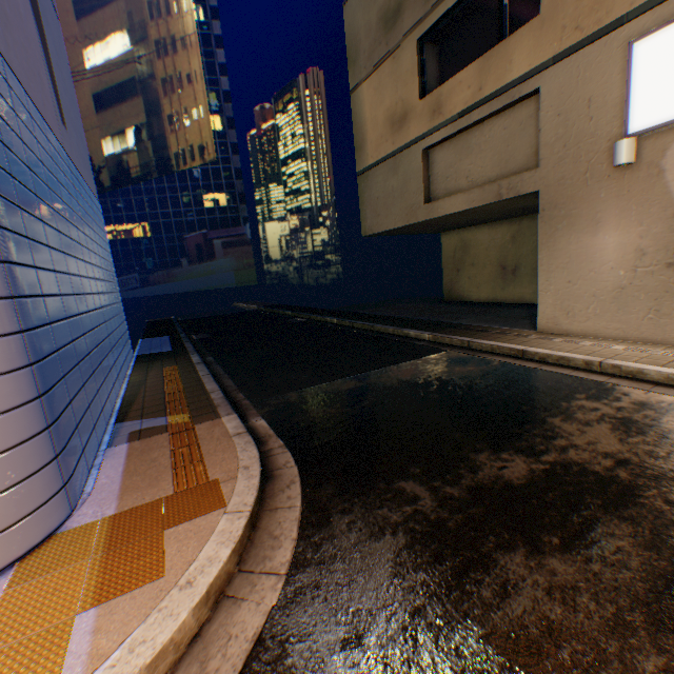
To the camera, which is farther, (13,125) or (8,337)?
(13,125)

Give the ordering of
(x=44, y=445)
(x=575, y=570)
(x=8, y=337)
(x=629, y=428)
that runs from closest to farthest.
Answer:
1. (x=575, y=570)
2. (x=8, y=337)
3. (x=44, y=445)
4. (x=629, y=428)

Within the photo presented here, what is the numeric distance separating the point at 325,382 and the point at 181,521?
409 cm

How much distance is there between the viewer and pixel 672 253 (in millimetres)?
5887

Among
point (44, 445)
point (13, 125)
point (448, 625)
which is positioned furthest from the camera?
point (13, 125)

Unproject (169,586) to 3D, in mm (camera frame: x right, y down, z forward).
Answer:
(-1108, 1643, 2223)

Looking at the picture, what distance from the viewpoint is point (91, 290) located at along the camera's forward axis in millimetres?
5734

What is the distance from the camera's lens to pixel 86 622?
6.65 ft

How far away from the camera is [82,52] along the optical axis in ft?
86.7

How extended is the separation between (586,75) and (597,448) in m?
7.19

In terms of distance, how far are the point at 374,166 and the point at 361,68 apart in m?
3.49

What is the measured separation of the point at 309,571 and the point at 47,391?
2.69 metres

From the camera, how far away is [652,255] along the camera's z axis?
6.12 m

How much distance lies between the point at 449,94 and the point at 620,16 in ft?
13.2

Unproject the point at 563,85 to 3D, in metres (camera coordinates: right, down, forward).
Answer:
(4.63, -5.13, 6.88)

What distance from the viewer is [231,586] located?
2396 millimetres

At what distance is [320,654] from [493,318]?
10336 millimetres

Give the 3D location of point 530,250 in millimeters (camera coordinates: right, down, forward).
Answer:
(7217, -3245, 12586)

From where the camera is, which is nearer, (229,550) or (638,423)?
(229,550)

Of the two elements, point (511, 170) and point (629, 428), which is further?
point (511, 170)

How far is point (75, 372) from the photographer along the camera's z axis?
12.7ft

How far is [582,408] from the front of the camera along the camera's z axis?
4.55m

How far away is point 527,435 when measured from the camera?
13.2 ft
